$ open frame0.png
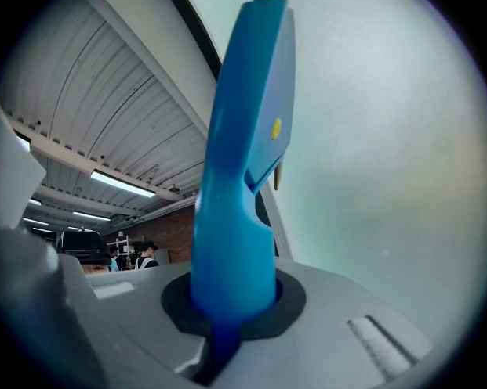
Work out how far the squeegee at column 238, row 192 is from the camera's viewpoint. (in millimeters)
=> 61 mm
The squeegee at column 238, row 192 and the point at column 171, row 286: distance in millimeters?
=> 65 mm
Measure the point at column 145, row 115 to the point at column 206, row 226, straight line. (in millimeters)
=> 1652 mm
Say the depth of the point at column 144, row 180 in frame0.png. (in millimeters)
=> 1960 mm
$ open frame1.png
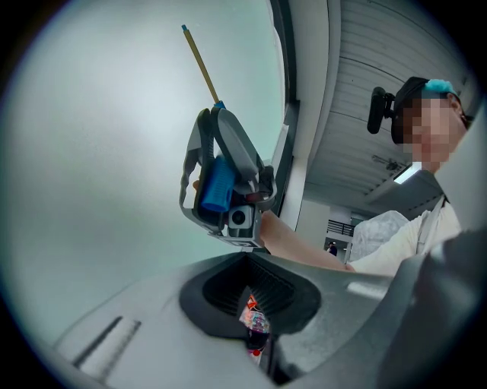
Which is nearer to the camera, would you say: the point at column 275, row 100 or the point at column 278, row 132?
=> The point at column 275, row 100
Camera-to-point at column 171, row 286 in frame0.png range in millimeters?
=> 50 mm
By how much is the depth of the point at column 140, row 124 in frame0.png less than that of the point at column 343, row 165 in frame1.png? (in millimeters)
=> 777 mm
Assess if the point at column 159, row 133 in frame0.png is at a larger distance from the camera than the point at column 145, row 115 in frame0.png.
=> Yes
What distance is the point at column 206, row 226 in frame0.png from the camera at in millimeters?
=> 57 mm
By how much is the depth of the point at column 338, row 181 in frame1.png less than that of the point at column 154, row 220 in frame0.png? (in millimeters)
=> 908 mm
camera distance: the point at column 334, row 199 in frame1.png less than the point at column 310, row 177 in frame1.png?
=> No
